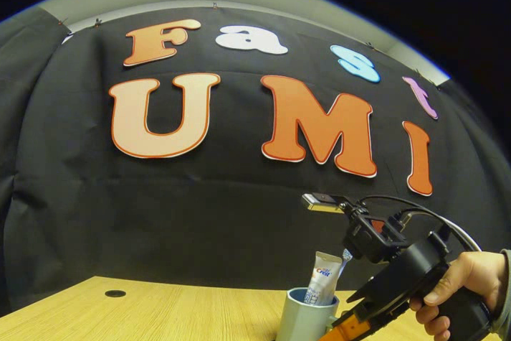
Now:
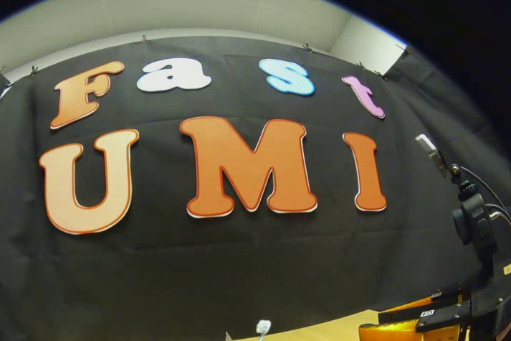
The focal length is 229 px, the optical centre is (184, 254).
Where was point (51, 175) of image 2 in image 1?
[122, 104]
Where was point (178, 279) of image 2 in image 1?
[242, 216]
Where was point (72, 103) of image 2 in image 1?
[148, 47]
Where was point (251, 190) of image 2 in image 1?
[321, 145]
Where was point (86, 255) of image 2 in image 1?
[150, 182]
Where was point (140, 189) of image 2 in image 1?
[216, 124]
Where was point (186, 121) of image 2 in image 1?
[267, 76]
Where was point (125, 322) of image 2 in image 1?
[178, 255]
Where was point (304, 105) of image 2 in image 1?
[371, 89]
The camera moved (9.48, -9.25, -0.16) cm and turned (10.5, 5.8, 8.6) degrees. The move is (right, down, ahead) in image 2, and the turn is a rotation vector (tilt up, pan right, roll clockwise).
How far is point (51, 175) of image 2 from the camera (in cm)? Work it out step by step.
In image 1: (122, 104)
Lens distortion: too large to triangulate
Depth ≈ 57.0 cm
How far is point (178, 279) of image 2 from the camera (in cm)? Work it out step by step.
In image 1: (242, 216)
Lens distortion: too large to triangulate
Depth ≈ 58.3 cm
